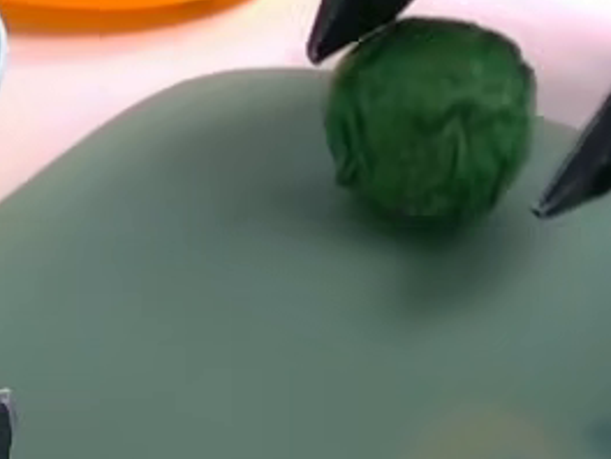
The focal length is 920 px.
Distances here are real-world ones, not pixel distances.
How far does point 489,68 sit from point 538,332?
0.236 ft

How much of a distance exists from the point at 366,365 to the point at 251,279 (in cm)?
4.3

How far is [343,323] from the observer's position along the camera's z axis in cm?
24.0

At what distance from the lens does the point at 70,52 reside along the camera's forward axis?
1.181 ft

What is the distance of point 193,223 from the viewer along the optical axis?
10.70 inches

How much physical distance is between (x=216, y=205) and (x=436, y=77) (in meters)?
0.074

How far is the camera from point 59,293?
0.243m

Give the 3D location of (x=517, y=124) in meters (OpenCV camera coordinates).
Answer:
(0.057, -0.028, 0.259)

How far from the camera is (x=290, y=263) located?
259 millimetres

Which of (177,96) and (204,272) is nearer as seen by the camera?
(204,272)

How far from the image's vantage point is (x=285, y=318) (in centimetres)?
24.0

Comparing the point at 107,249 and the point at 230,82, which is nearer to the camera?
the point at 107,249

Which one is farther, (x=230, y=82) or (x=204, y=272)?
(x=230, y=82)

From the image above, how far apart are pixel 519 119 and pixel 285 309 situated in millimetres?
83

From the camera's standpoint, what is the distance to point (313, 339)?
234 millimetres

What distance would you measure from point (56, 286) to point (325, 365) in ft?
0.251

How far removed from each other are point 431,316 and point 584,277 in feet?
0.165

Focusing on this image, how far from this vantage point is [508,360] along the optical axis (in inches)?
9.21

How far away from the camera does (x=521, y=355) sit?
23.5cm

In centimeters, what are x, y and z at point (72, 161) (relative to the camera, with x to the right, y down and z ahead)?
(-7.5, -2.2, 29.5)

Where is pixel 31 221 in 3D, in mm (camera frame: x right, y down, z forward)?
(-81, -2, 268)
